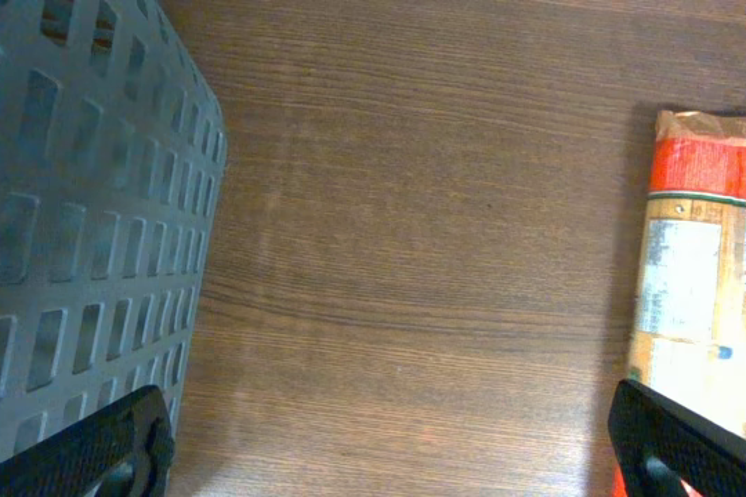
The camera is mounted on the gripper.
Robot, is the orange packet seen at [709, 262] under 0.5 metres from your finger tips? yes
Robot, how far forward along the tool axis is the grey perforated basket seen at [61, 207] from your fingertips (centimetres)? Approximately 8.6 centimetres.
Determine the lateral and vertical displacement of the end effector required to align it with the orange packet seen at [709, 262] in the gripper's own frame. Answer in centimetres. Go 21.9 centimetres to the right and 7.1 centimetres down.
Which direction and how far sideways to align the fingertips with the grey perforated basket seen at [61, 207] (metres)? 0.124 metres to the left, approximately.
